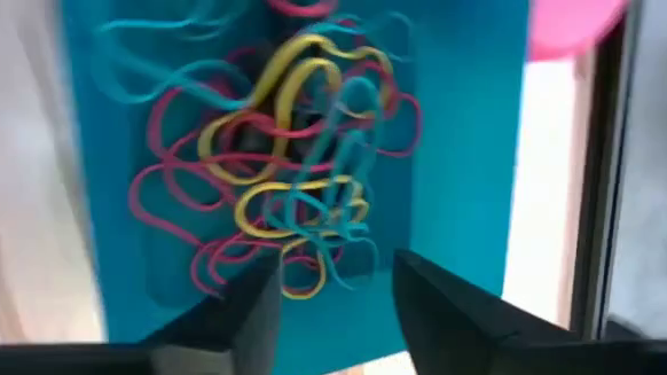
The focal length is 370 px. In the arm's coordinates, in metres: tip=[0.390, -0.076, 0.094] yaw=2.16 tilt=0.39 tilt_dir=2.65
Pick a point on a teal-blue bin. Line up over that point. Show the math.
Teal-blue bin: pixel (439, 216)
Going straight down, the gripper lands at: (268, 212)
Offset right in the picture ~ 0.119 m
Offset up in the picture ~ -0.012 m
Picture right, in the arm's axes = (cos(yaw), sin(yaw)) = (cos(2.16), sin(2.16)) = (-0.556, 0.831)
Picture up, in the arm's axes = (-sin(yaw), cos(yaw)) = (-0.831, -0.556)
Move = offset right * picture right + offset up * picture up = 0.119 * (-0.556, 0.831) + (-0.012) * (-0.831, -0.556) = (-0.056, 0.106) m
New position = tip + move = (0.390, -0.076) + (-0.056, 0.106) = (0.334, 0.030) m
Distance to move = sqrt((-0.056)**2 + 0.106**2) = 0.120 m
Lined up before the move (within 0.02 m)? 0.120 >= 0.02, so no
